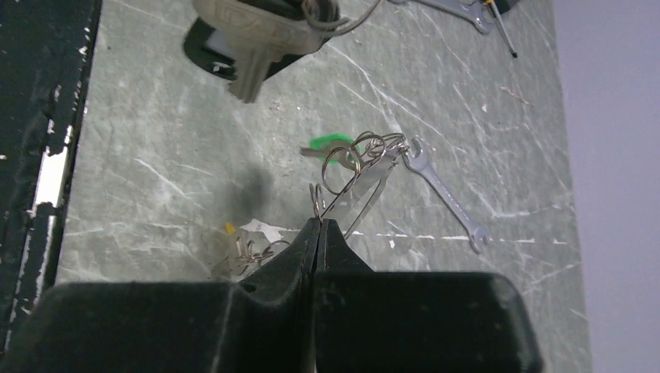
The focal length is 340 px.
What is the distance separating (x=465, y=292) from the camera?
32 millimetres

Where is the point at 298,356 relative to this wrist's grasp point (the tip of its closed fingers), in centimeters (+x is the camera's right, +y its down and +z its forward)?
(-0.1, 1.4, -8.6)

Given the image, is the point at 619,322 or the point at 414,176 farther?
the point at 619,322

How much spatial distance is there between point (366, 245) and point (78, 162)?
22.4 centimetres

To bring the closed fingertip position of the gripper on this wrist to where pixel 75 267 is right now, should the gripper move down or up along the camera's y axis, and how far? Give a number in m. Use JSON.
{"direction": "down", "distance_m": 0.028}

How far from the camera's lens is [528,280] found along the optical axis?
470 millimetres

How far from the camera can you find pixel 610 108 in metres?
0.575

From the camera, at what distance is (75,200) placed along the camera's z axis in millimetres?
194

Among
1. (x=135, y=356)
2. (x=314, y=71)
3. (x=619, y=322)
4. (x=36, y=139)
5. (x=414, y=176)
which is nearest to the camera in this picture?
(x=135, y=356)

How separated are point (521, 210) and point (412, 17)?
0.308 m

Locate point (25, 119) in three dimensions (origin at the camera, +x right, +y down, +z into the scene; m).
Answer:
(-0.172, -0.036, 0.185)

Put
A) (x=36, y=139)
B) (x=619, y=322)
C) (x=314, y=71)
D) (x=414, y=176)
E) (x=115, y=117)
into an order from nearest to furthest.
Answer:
1. (x=36, y=139)
2. (x=115, y=117)
3. (x=314, y=71)
4. (x=414, y=176)
5. (x=619, y=322)

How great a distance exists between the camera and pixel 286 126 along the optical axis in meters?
0.281

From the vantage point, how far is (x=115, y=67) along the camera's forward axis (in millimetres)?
215

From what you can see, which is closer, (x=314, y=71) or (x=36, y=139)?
(x=36, y=139)

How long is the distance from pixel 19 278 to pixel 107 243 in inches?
1.62

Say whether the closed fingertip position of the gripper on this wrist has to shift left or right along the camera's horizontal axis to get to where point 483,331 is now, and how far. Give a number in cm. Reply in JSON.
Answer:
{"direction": "right", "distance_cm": 1.9}

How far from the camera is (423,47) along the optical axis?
403 mm

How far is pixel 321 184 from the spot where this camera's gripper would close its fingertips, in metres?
0.145

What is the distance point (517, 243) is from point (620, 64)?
38.8cm

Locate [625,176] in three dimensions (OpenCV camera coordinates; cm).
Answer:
(47.4, -1.5, 54.8)

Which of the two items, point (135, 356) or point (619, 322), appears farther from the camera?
point (619, 322)

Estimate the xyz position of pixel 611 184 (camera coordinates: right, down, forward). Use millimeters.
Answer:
(463, -1, 562)

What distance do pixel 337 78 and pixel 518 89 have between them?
0.360 m

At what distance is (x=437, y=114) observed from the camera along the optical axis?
40.0cm

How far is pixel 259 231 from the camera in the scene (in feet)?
0.836

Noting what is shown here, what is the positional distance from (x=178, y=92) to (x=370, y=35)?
8.28 inches
